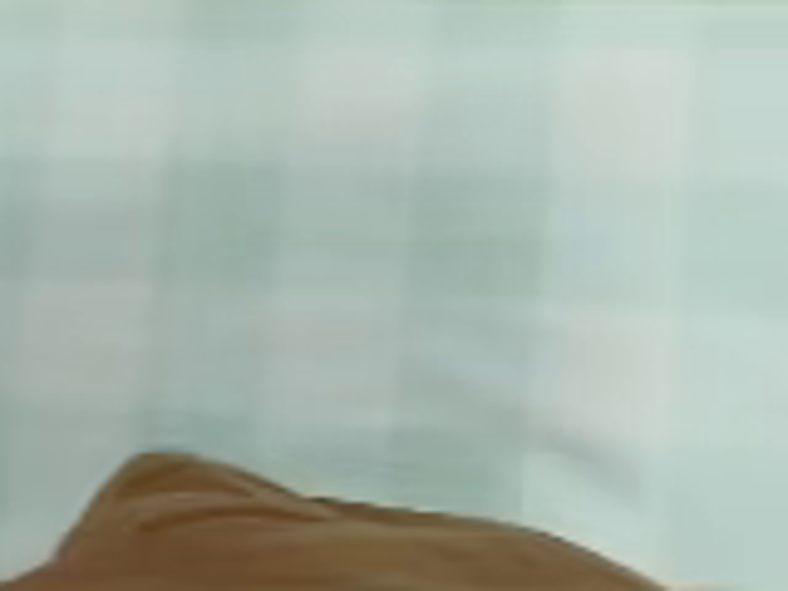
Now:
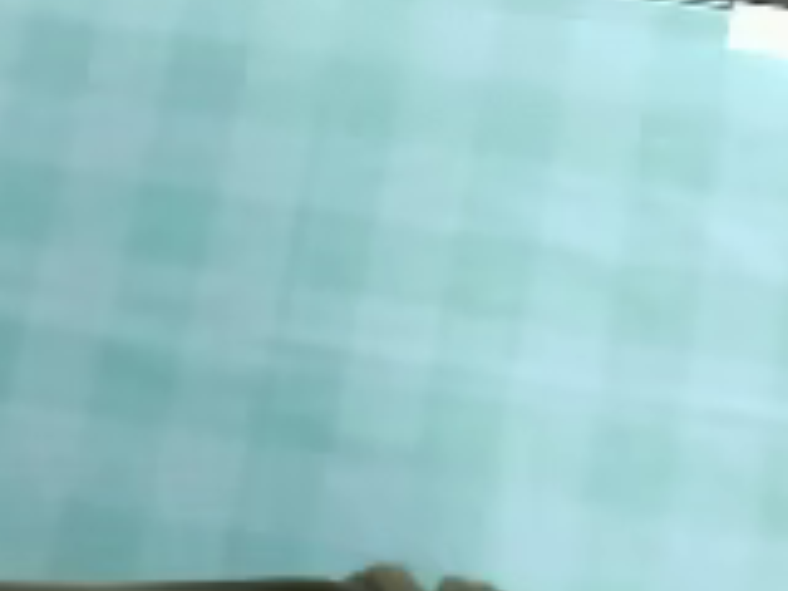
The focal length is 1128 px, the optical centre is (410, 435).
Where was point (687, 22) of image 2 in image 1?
[762, 14]
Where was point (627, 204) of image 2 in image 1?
[684, 349]
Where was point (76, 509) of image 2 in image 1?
out of view
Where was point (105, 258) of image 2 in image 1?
out of view
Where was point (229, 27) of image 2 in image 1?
[22, 117]
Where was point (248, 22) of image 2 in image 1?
[50, 105]
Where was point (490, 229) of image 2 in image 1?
[458, 413]
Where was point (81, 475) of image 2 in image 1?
out of view
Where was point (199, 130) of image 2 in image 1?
out of view
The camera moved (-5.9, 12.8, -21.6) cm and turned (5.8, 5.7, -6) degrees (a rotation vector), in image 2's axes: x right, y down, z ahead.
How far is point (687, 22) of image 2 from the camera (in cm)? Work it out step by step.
Match in image 1: (762, 14)
Lens distortion: small
Corrected for the turn = (762, 14) rotated by (-5.8, -5.7, 6) degrees = (667, 180)
Parallax in y = 180 - 22 = 158 px
Pixels from centre = 180 - 435 = -255 px
Depth = (focal length · move down - pixels from centre · move ahead) / parallax = (1128 · 12.8 - (-255) · (-21.6)) / 158 = (14438.4 - 5508) / 158 = 8930.4 / 158 = 56.5 cm
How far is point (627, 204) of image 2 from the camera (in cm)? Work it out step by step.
Match in image 1: (684, 349)
Lens distortion: small
Corrected for the turn = (684, 349) rotated by (-5.8, -5.7, 6) degrees = (569, 486)
Parallax in y = 486 - 204 = 282 px
Pixels from centre = 486 - 435 = 51 px
Depth = (focal length · move down - pixels from centre · move ahead) / parallax = (1128 · 12.8 - 51 · (-21.6)) / 282 = (14438.4 - (-1101.6)) / 282 = 15540 / 282 = 55.1 cm
